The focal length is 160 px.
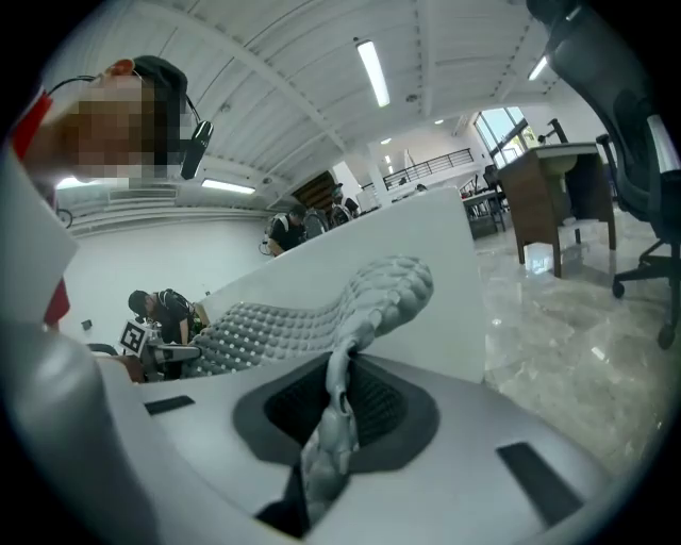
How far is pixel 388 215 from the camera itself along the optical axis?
1.117 ft

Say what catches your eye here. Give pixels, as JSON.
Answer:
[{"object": "mat", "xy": [372, 293]}]

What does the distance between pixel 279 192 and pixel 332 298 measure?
446.1 cm

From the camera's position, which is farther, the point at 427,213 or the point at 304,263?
the point at 304,263

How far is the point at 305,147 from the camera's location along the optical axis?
283.3cm

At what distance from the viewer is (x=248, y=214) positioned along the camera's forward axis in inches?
156.26

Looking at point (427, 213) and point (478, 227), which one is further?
point (478, 227)

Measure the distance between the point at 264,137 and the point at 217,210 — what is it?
2016mm

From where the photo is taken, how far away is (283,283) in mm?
513

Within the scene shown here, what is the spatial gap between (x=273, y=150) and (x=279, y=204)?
210.2cm

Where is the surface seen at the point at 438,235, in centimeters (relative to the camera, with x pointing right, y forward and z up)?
(20.8, 31.3, 8.2)

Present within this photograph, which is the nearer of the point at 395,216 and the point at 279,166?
the point at 395,216

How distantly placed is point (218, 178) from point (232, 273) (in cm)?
222.8

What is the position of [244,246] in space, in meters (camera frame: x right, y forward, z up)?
(-2.733, 4.008, 0.749)

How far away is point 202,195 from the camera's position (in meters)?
2.683

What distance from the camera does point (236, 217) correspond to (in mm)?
3820

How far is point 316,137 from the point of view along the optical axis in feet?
7.831

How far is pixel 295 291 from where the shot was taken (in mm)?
499
